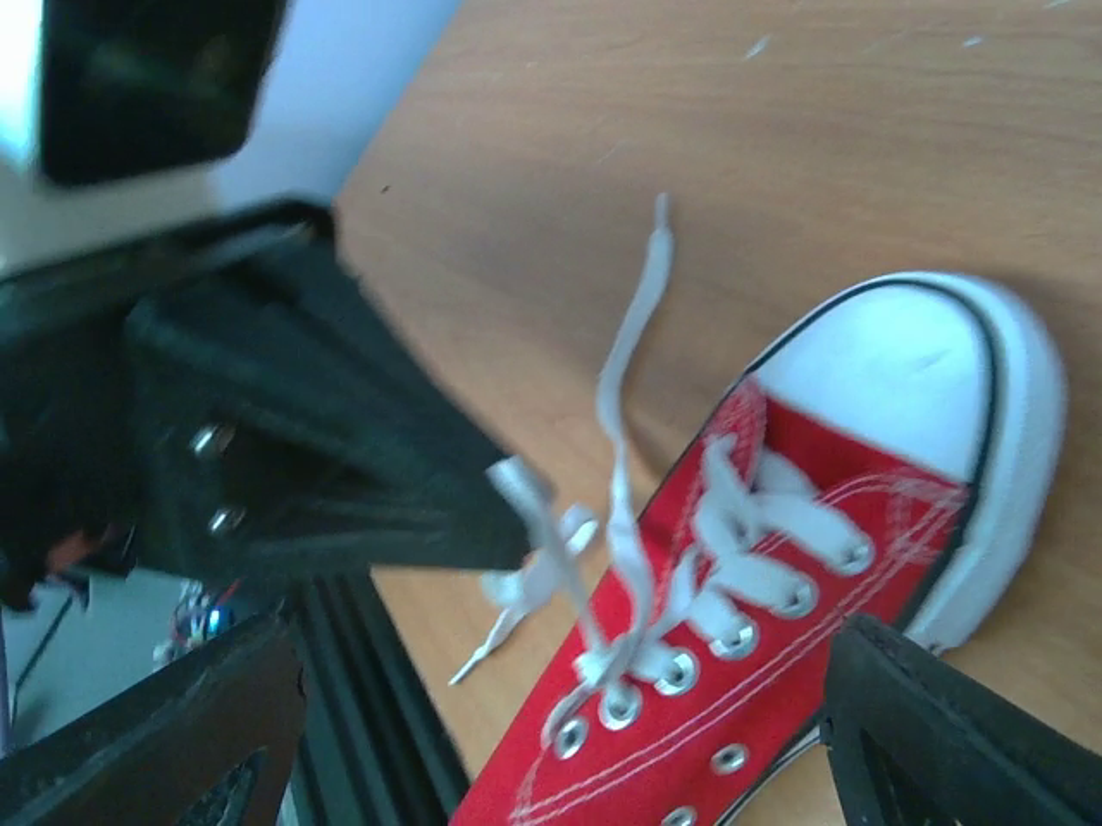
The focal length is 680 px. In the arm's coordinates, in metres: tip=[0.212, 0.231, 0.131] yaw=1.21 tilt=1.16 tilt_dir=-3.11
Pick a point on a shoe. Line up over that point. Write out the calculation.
Shoe: pixel (779, 690)
Where the gripper would land: (810, 720)
Gap right in the image ≈ -0.004 m
Gap up in the image ≈ 0.006 m
Image right, in the arm's axes = (cos(yaw), sin(yaw)) = (cos(1.21), sin(1.21)) = (0.353, 0.936)
Image up, in the arm's axes = (-sin(yaw), cos(yaw)) = (-0.936, 0.353)
Move = gap right × image right + gap up × image up = -0.004 × (0.353, 0.936) + 0.006 × (-0.936, 0.353) = (-0.007, -0.002) m
New position = tip + move = (0.212, 0.231) + (-0.007, -0.002) = (0.205, 0.229) m
Distance to move = √((-0.007)² + (-0.002)²) = 0.007 m
Lined up already (within 0.02 m)? 0.007 < 0.02, so yes
